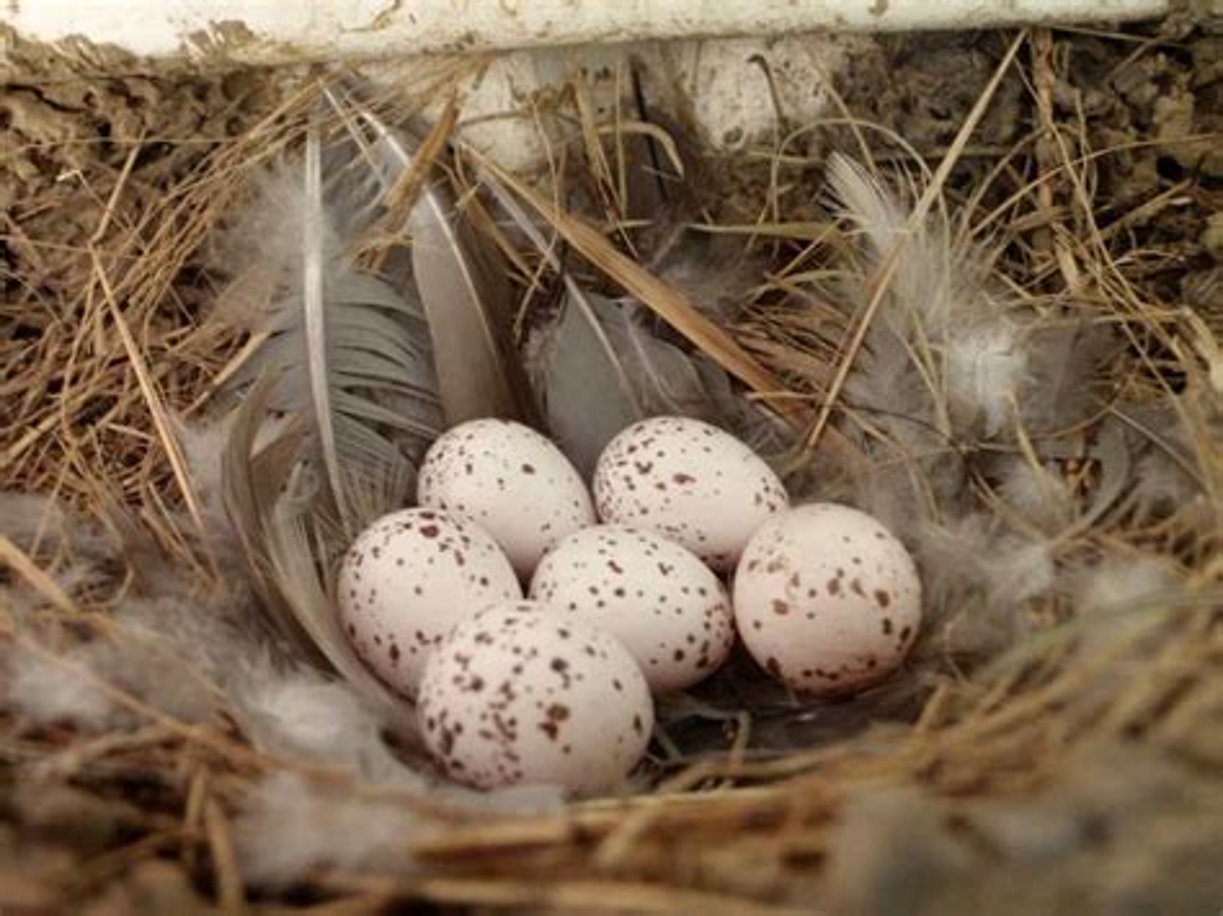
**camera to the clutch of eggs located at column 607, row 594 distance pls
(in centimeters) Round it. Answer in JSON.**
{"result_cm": 16}

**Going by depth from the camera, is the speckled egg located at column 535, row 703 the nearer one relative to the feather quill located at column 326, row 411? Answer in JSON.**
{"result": true}

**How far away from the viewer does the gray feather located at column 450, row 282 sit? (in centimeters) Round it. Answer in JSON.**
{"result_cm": 18}

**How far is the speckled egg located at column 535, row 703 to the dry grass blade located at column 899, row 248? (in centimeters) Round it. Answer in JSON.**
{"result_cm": 5}

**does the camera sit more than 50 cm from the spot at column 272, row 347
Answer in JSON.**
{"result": false}

